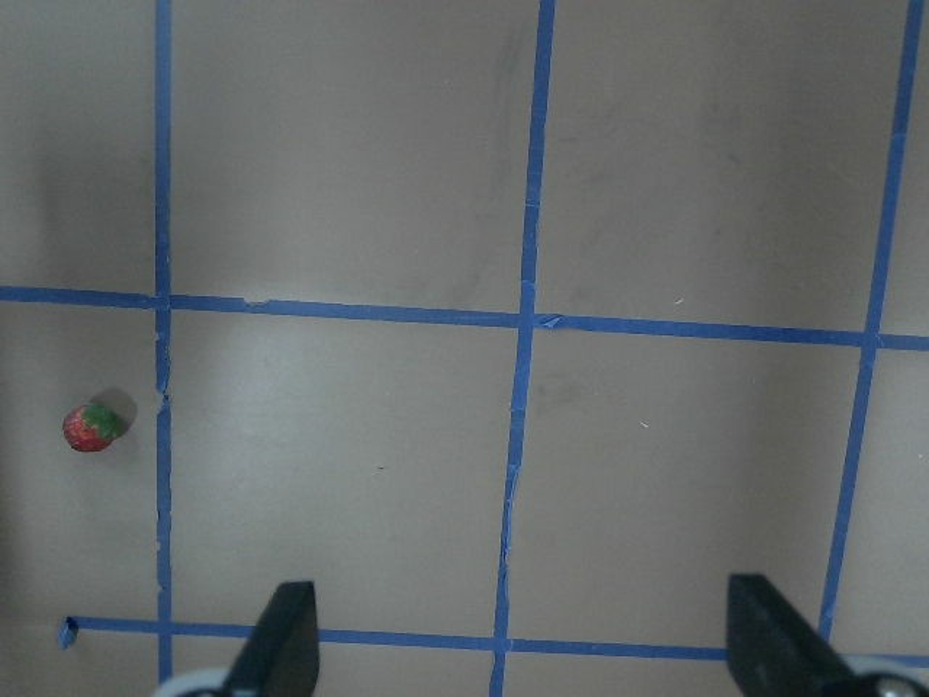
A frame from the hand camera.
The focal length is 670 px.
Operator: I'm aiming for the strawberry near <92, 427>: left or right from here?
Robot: It's left for the strawberry near <92, 427>.
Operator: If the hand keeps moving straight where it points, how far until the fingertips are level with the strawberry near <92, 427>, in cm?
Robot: 27.2 cm in the pointing direction.
